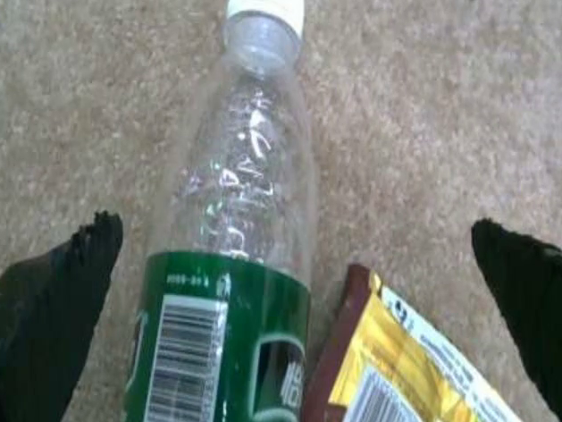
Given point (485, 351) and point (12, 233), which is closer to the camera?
point (12, 233)

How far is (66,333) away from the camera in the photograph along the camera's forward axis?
0.090 m

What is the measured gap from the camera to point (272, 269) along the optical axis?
0.438 ft

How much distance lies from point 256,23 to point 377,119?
0.268ft

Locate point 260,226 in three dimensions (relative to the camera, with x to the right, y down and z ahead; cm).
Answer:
(-0.7, 0.4, 13.8)

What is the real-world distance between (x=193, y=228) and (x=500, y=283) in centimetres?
8.7

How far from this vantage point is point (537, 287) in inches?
3.89

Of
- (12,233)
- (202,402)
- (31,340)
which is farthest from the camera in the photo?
(12,233)

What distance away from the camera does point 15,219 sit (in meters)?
0.170

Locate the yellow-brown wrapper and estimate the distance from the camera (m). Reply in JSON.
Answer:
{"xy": [415, 409], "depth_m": 0.190}

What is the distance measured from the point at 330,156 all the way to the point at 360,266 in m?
0.043

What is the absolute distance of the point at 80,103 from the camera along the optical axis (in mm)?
183

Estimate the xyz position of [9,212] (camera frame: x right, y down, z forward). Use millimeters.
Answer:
(-109, 0, 169)

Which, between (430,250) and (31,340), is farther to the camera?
(430,250)

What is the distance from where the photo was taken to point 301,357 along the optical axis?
14.0 cm

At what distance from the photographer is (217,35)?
0.207 m

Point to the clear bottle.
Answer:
(228, 266)

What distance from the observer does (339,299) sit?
20.2 cm

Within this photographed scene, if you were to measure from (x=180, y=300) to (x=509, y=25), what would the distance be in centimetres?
22.8
